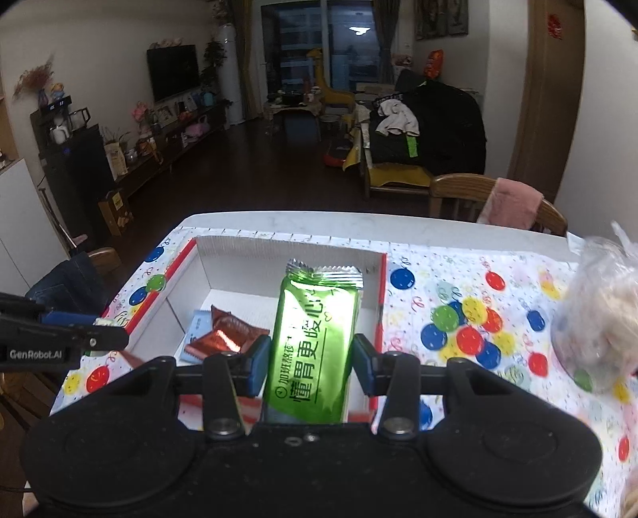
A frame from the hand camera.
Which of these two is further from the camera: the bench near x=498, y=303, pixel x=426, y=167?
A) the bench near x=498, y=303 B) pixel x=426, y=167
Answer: B
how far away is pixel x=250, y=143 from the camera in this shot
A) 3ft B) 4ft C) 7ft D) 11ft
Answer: D
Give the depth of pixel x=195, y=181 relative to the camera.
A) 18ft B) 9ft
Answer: B
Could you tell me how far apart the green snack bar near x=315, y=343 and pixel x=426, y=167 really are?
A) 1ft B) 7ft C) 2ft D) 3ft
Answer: B
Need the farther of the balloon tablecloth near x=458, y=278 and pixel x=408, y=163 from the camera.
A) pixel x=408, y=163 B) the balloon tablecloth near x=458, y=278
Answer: A
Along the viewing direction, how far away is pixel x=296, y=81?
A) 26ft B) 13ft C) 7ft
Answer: B
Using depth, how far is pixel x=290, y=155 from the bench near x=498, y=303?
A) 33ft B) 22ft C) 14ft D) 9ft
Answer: D
